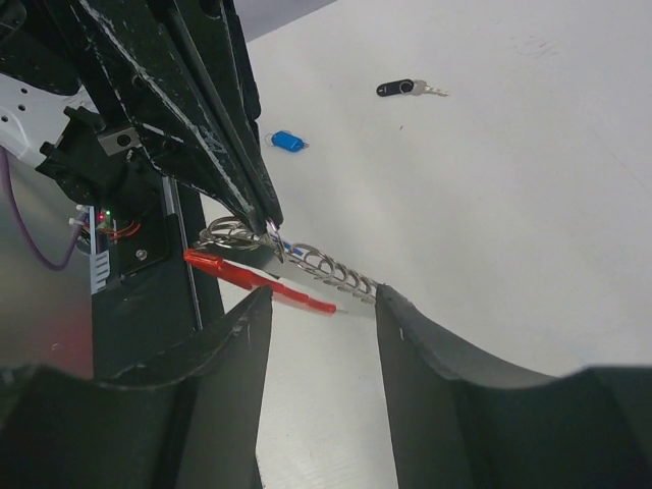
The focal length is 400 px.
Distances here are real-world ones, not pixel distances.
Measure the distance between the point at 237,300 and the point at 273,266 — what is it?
0.298 metres

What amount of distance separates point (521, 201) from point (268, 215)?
0.345 m

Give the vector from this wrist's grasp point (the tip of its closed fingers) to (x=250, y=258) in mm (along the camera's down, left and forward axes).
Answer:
(-14, 30, 11)

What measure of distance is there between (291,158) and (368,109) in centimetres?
11.8

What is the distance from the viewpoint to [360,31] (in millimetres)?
580

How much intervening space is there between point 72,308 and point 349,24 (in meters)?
0.550

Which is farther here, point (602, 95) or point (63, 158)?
point (602, 95)

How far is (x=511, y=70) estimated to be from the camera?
483 mm

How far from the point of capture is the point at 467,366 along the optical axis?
7.7 centimetres

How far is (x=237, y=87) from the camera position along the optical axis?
142mm

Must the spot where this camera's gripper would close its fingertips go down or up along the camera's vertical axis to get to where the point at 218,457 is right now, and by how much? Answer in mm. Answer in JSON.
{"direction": "down", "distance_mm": 20}

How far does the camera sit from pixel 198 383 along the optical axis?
0.065 metres

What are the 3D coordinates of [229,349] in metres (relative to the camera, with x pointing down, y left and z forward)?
(0.022, 0.022, 0.089)

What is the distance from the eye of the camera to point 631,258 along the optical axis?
1.184 feet

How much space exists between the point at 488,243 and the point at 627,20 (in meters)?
0.340

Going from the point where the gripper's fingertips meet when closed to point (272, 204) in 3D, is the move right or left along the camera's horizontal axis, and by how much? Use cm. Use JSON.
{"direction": "left", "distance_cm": 1.9}

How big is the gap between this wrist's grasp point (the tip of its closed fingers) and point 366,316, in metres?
0.257

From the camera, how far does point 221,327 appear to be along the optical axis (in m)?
0.103

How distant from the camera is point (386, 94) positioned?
0.513m

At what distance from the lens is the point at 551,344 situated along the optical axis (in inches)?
13.66

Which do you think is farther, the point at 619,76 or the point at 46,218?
the point at 46,218

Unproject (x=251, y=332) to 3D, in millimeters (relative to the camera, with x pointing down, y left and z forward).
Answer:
(22, 20, 104)

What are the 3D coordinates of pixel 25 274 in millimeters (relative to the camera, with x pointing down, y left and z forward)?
(34, 412, 539)

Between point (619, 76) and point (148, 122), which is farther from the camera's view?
point (619, 76)

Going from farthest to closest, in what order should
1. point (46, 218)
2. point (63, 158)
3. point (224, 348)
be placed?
point (46, 218), point (63, 158), point (224, 348)

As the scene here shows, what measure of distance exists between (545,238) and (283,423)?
1.016 feet

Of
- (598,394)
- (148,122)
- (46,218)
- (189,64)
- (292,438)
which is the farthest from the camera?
(46,218)
